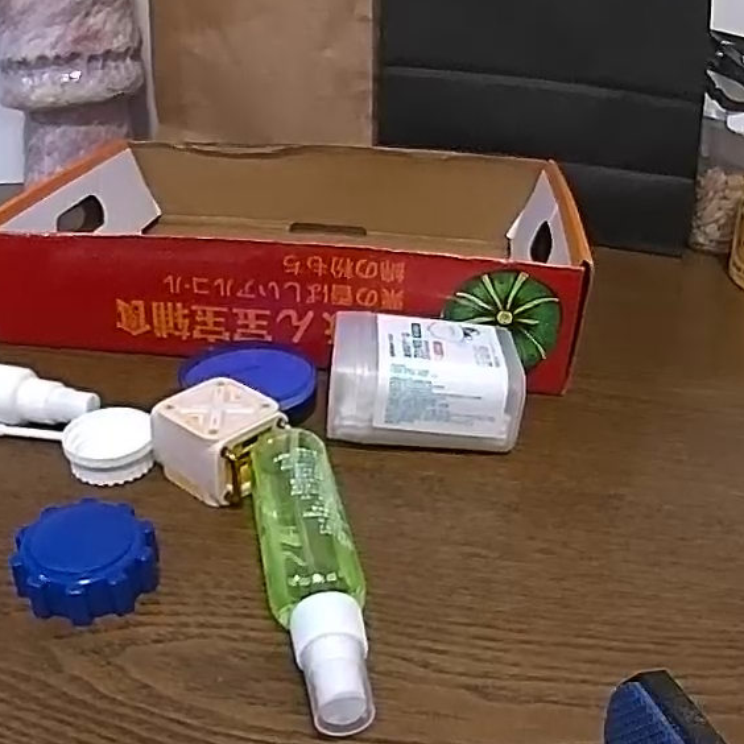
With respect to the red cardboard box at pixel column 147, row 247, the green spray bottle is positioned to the right in the frame.
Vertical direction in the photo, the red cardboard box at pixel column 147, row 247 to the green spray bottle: down.
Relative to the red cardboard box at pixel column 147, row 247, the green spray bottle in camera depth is closer.
